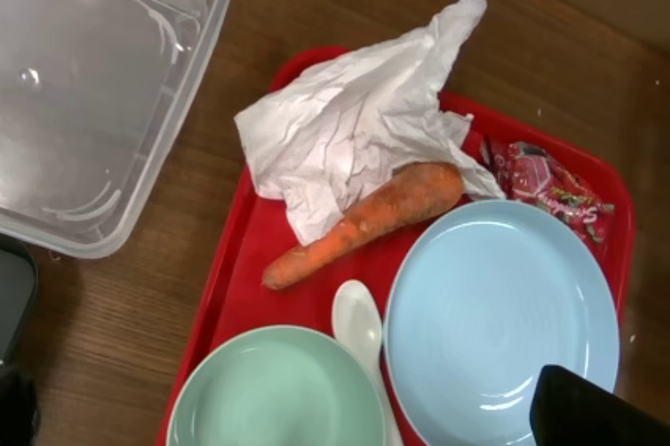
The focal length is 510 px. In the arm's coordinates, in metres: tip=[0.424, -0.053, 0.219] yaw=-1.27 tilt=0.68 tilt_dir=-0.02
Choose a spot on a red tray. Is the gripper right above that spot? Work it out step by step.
Red tray: pixel (241, 306)
Spot straight below the gripper: (194, 332)
Error right in the picture: about 0.029 m
Error up in the picture: about 0.015 m
Picture right, in the arm's axes = (cos(yaw), sin(yaw)) = (cos(-1.27), sin(-1.27)) = (0.296, -0.955)
Picture up, in the arm's axes = (-sin(yaw), cos(yaw)) = (0.955, 0.296)
Move = error right * picture right + error up * picture up = 0.029 * (0.296, -0.955) + 0.015 * (0.955, 0.296) = (0.023, -0.023) m
New position = tip + move = (0.424, -0.053) + (0.023, -0.023) = (0.447, -0.076) m
Length of the move = sqrt(0.023^2 + (-0.023)^2) = 0.033 m
Lined up (within 0.02 m)? 0.033 >= 0.02, so no
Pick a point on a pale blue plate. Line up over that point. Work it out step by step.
Pale blue plate: pixel (500, 311)
Spot straight below the gripper: (194, 332)
Error right in the picture: about 0.215 m
Error up in the picture: about 0.014 m
Picture right, in the arm's axes = (cos(yaw), sin(yaw)) = (cos(-1.27), sin(-1.27)) = (0.296, -0.955)
Picture up, in the arm's axes = (-sin(yaw), cos(yaw)) = (0.955, 0.296)
Move = error right * picture right + error up * picture up = 0.215 * (0.296, -0.955) + 0.014 * (0.955, 0.296) = (0.077, -0.201) m
New position = tip + move = (0.424, -0.053) + (0.077, -0.201) = (0.501, -0.254) m
Length of the move = sqrt(0.077^2 + (-0.201)^2) = 0.215 m
Lined up already (within 0.02 m)? 0.215 >= 0.02, so no
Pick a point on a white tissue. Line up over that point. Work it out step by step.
White tissue: pixel (353, 123)
Spot straight below the gripper: (194, 332)
Error right in the picture: about 0.093 m
Error up in the picture: about 0.131 m
Picture right, in the arm's axes = (cos(yaw), sin(yaw)) = (cos(-1.27), sin(-1.27)) = (0.296, -0.955)
Picture up, in the arm's axes = (-sin(yaw), cos(yaw)) = (0.955, 0.296)
Move = error right * picture right + error up * picture up = 0.093 * (0.296, -0.955) + 0.131 * (0.955, 0.296) = (0.153, -0.050) m
New position = tip + move = (0.424, -0.053) + (0.153, -0.050) = (0.577, -0.103) m
Length of the move = sqrt(0.153^2 + (-0.050)^2) = 0.161 m
Lined up already (within 0.02 m)? 0.161 >= 0.02, so no
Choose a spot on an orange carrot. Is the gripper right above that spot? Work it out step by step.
Orange carrot: pixel (420, 194)
Spot straight below the gripper: (194, 332)
Error right in the picture: about 0.135 m
Error up in the picture: about 0.086 m
Picture right, in the arm's axes = (cos(yaw), sin(yaw)) = (cos(-1.27), sin(-1.27)) = (0.296, -0.955)
Picture up, in the arm's axes = (-sin(yaw), cos(yaw)) = (0.955, 0.296)
Move = error right * picture right + error up * picture up = 0.135 * (0.296, -0.955) + 0.086 * (0.955, 0.296) = (0.122, -0.103) m
New position = tip + move = (0.424, -0.053) + (0.122, -0.103) = (0.546, -0.156) m
Length of the move = sqrt(0.122^2 + (-0.103)^2) = 0.160 m
Lined up (within 0.02 m)? 0.160 >= 0.02, so no
